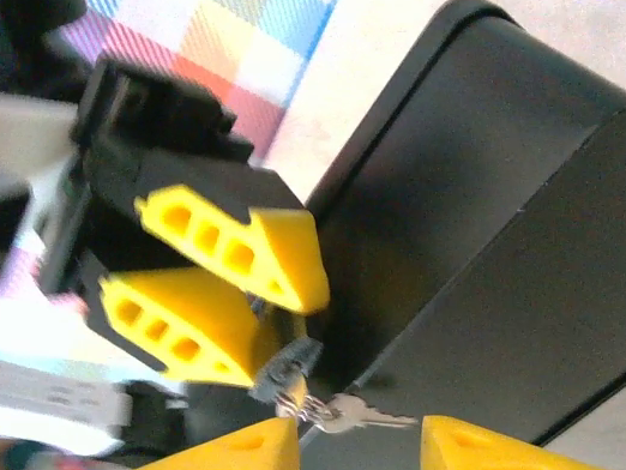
Lining my fingers up with the black box located at (512, 216) takes a sideways move of 1.6 inches to the right.
Depth-wise, along the approach, the black box located at (512, 216) lies in front of the fingers by 1.9 inches.
